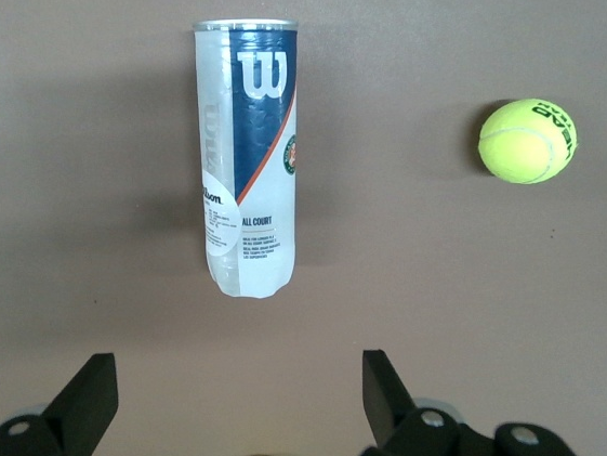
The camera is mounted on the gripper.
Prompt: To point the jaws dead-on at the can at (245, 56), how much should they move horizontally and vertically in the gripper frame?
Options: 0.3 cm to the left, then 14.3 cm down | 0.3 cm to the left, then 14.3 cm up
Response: 0.3 cm to the left, then 14.3 cm up

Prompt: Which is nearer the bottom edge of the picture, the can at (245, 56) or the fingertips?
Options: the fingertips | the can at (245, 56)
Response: the fingertips

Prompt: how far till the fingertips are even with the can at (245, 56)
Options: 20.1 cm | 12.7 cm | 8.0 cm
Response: 12.7 cm

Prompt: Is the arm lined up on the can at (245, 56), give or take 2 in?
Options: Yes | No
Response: No

